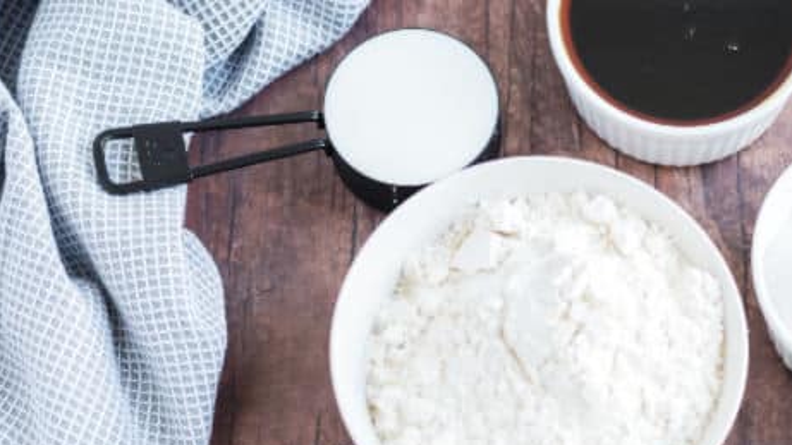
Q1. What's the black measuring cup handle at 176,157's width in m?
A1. 0.02 metres

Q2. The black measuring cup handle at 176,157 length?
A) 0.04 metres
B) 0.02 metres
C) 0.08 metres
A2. C

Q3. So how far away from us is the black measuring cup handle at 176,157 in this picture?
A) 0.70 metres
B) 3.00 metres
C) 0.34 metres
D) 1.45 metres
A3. A

